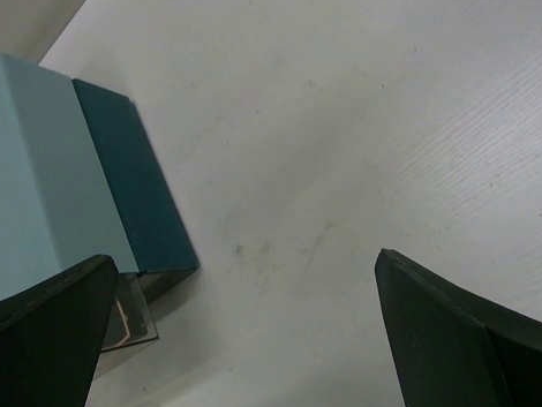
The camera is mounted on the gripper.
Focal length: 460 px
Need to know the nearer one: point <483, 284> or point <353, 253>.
Point <483, 284>
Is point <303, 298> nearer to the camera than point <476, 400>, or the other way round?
Point <476, 400>
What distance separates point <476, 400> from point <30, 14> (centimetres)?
73.8cm
